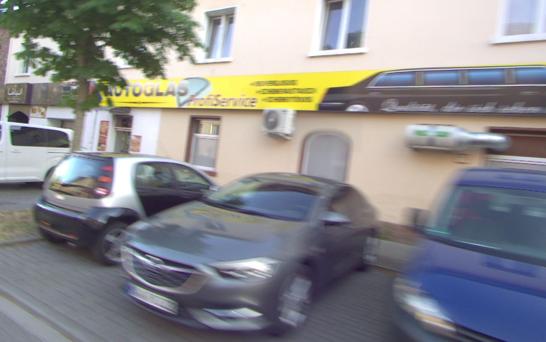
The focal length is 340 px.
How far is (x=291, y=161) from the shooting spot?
972 centimetres

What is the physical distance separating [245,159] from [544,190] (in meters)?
8.19

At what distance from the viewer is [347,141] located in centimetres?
921

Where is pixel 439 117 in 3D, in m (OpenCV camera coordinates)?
(3.82, -1.18, 7.83)

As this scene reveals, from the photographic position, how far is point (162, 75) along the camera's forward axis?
7.51m

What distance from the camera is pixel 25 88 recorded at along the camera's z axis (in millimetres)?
17334

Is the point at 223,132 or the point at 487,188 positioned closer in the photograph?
the point at 487,188

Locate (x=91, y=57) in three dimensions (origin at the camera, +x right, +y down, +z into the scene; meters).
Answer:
(-3.51, -2.10, 6.66)

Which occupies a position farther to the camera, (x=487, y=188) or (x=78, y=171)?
(x=78, y=171)

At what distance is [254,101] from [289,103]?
1238 mm

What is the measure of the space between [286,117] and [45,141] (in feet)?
23.7

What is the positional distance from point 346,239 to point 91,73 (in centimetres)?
518

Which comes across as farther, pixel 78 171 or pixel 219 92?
pixel 219 92

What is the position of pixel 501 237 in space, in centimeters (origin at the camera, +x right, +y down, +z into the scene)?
(252, 71, 374)

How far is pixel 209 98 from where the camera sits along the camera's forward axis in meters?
11.2

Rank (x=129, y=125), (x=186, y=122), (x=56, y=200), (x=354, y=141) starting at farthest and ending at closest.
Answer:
(x=129, y=125) > (x=186, y=122) > (x=354, y=141) > (x=56, y=200)

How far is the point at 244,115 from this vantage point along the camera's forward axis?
420 inches

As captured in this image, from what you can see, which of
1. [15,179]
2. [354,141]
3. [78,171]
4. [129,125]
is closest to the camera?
[78,171]

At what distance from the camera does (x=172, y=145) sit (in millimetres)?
12217

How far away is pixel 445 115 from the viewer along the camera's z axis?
7.77 m

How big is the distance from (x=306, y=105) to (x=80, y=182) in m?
5.88

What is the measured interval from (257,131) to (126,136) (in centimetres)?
765

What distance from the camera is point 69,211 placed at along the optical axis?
4.57m
